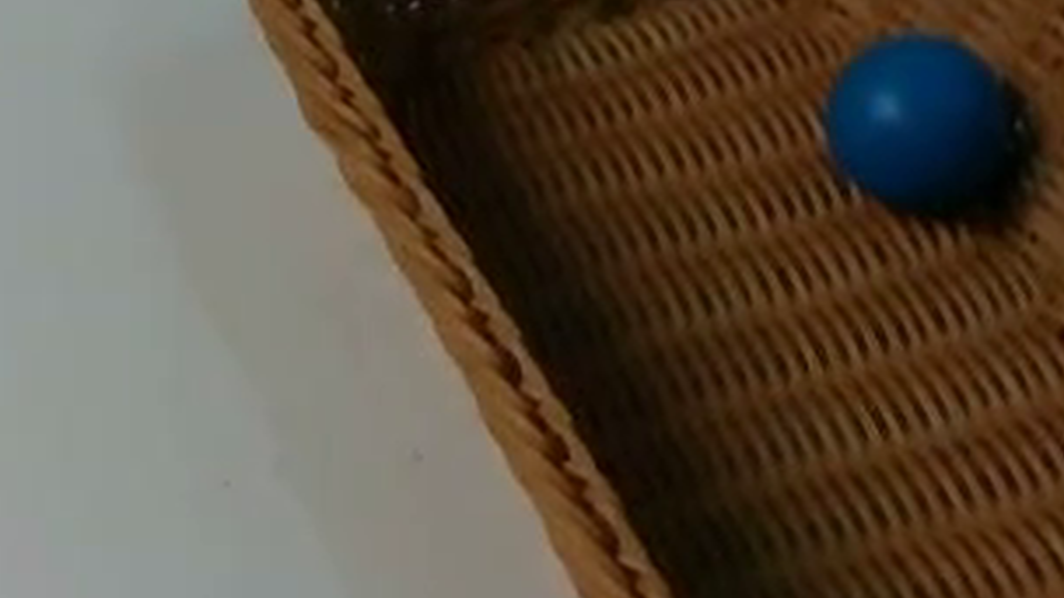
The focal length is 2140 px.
What's the camera depth reading for the basket?
A: 21 inches B: 92 inches C: 10 inches D: 44 inches

A: 21 inches

Please work out how wide the ball is.
A: 2 inches B: 1 inch

A: 2 inches

If I'm looking through this camera, how far away is the ball?
A: 37 inches B: 21 inches

B: 21 inches

